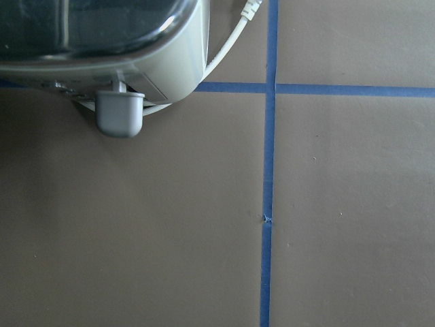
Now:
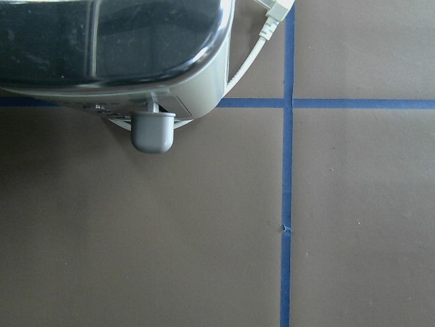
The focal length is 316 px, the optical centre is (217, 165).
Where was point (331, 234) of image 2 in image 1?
[313, 224]
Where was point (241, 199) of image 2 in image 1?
[221, 188]
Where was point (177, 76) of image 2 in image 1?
[142, 48]
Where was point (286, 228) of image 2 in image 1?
[267, 219]
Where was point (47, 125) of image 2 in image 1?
[13, 108]
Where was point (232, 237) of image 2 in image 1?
[211, 228]
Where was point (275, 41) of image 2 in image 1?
[258, 22]
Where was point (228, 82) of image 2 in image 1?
[208, 64]
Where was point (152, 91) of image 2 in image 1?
[116, 67]
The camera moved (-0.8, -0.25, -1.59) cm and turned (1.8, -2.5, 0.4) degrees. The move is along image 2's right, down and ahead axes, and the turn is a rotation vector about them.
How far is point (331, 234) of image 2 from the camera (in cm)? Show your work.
Same point in image 1: (313, 224)
Lens distortion: small
Corrected for the turn = (313, 224) rotated by (-1.8, 2.5, -0.4) degrees = (329, 235)
Parallax in x = 329 - 331 = -2 px, too small to triangulate
Estimated depth ≈ 33.8 cm
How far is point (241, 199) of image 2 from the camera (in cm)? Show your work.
Same point in image 1: (221, 188)
Lens distortion: small
Corrected for the turn = (221, 188) rotated by (-1.8, 2.5, -0.4) degrees = (235, 198)
Parallax in x = 235 - 241 = -6 px, too small to triangulate
Estimated depth ≈ 33.8 cm
